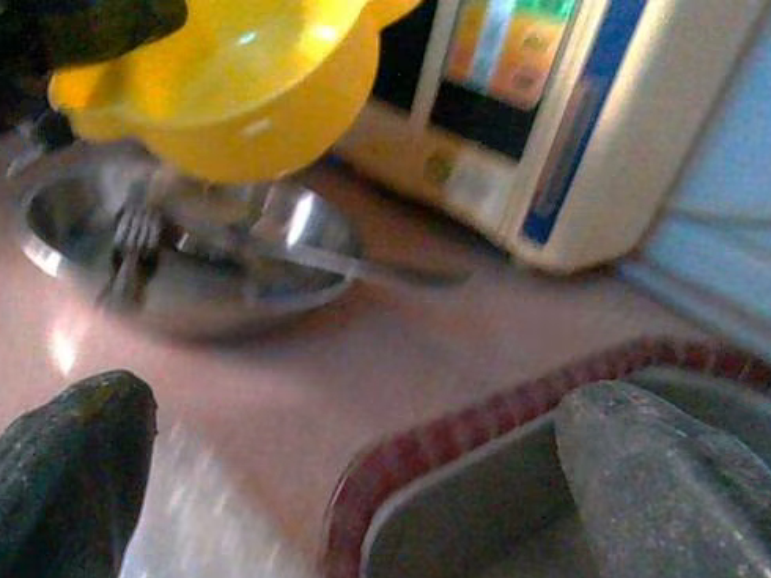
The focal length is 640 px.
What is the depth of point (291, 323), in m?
0.298
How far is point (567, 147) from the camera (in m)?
0.330
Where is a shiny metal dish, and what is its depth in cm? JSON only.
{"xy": [59, 213], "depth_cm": 29.8}
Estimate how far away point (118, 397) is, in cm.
9.0
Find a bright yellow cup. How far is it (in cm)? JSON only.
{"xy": [268, 98], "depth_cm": 19.8}
